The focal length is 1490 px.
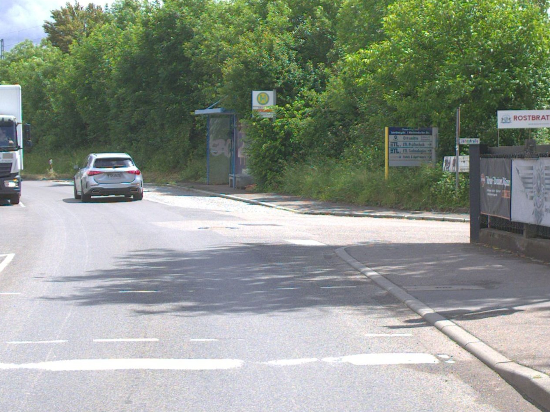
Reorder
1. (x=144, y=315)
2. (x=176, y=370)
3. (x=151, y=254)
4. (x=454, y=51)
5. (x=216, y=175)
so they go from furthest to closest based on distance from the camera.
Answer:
1. (x=216, y=175)
2. (x=454, y=51)
3. (x=151, y=254)
4. (x=144, y=315)
5. (x=176, y=370)

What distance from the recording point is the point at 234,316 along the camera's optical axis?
44.4 ft

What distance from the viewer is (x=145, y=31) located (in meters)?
78.1

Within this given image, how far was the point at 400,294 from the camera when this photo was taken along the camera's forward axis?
14887 mm

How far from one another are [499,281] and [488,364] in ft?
18.3

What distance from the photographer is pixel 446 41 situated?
40549 millimetres

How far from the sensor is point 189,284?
16511 mm

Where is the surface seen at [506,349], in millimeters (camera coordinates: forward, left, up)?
(10737, -1658, -1024)

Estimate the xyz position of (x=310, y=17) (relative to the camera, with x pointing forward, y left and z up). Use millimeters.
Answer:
(53161, -1251, 6695)

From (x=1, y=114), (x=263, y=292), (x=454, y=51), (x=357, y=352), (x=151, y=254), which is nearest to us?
(x=357, y=352)

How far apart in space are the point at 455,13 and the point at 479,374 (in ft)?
98.4

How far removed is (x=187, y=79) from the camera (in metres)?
66.0

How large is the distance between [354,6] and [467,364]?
42.3 meters

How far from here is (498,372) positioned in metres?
9.97

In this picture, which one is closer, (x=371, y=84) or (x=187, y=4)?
(x=371, y=84)

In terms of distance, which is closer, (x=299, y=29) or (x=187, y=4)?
(x=299, y=29)

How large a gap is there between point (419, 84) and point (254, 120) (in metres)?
9.44

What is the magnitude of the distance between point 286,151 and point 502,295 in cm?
3525

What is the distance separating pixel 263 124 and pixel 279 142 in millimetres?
787

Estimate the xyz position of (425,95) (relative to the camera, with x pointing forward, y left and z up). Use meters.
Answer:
(42.86, -4.33, 3.16)

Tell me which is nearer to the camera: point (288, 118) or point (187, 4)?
point (288, 118)

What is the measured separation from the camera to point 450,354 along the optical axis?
11.0 metres

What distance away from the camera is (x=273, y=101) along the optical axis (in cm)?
5032
